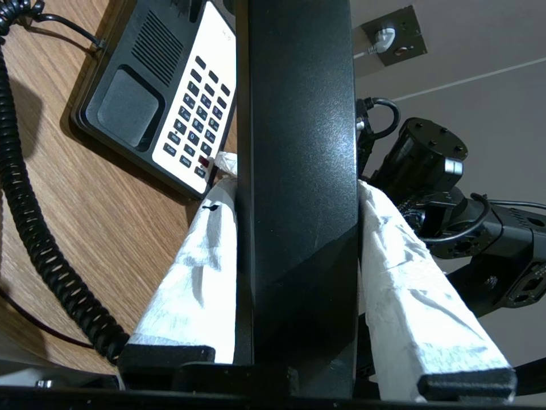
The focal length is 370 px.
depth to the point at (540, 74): 84 cm.
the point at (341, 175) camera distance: 10 cm.
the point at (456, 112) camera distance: 92 cm.
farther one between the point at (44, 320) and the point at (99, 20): The point at (99, 20).
